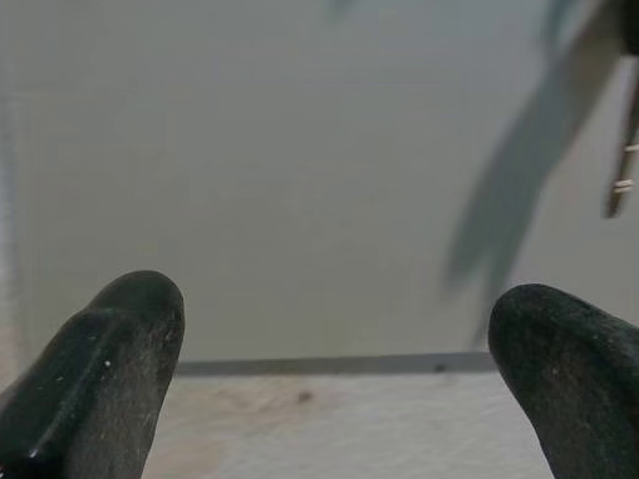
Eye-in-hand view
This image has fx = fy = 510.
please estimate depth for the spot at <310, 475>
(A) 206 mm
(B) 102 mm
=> A
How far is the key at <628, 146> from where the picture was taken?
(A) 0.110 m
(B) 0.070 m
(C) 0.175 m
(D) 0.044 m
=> C
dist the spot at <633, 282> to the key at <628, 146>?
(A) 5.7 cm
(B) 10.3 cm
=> A
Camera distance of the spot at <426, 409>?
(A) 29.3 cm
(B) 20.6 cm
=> B
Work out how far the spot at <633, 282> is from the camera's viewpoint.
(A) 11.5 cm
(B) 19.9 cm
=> B
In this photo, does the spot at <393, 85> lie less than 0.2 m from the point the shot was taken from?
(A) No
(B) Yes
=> B
